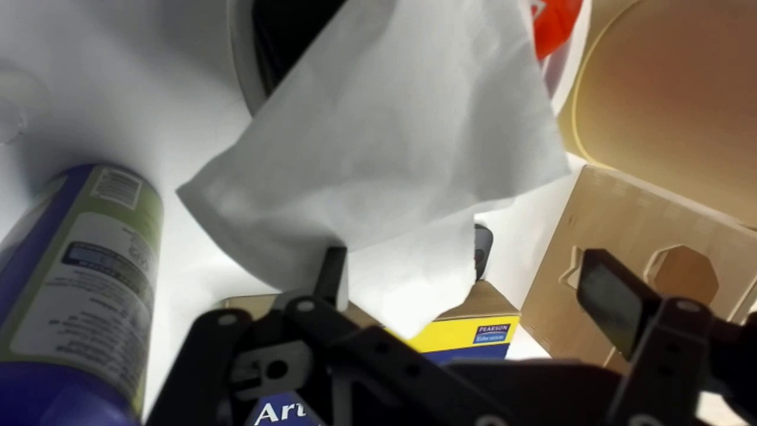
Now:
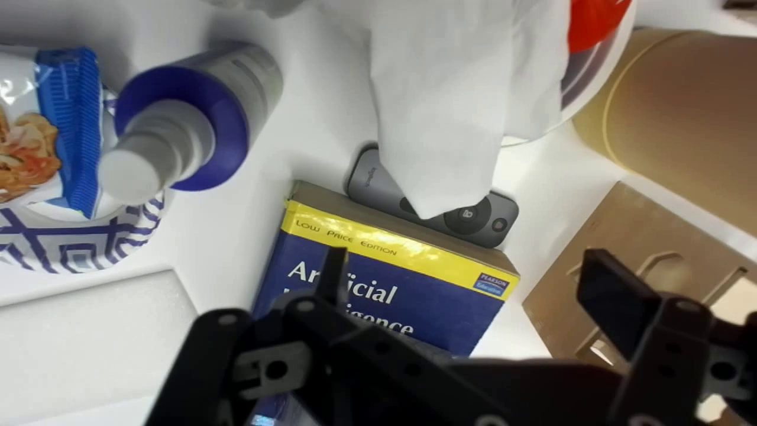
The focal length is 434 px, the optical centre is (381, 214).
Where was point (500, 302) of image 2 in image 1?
[505, 345]
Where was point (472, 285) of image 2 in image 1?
[472, 342]
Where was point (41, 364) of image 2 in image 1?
out of view
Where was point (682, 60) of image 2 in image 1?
[661, 39]
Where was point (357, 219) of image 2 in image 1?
hidden
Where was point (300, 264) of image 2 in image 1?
[266, 407]
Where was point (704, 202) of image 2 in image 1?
[737, 213]
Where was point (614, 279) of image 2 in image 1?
on the gripper
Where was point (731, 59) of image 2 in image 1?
[734, 34]
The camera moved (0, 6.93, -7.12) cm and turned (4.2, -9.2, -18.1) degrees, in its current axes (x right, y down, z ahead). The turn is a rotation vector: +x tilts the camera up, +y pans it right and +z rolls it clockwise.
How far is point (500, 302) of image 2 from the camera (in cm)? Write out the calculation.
In image 1: (505, 345)
Lens distortion: small
Corrected for the turn = (505, 345) rotated by (-4.2, 9.2, 18.1) degrees = (531, 435)
Disparity in y = 435 - 302 = 133 px
Pixels from centre = 435 - 214 = 221 px
Depth = (focal length * move down - pixels from centre * move ahead) / disparity = (434 * 6.93 - 221 * (-7.12)) / 133 = (3007.62 - (-1573.52)) / 133 = 4581.14 / 133 = 34.4 cm
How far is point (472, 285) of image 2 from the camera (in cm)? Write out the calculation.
In image 1: (472, 342)
Lens distortion: small
Corrected for the turn = (472, 342) rotated by (-4.2, 9.2, 18.1) degrees = (497, 418)
Disparity in y = 418 - 285 = 133 px
Pixels from centre = 418 - 214 = 204 px
Depth = (focal length * move down - pixels from centre * move ahead) / disparity = (434 * 6.93 - 204 * (-7.12)) / 133 = (3007.62 - (-1452.48)) / 133 = 4460.1 / 133 = 33.5 cm
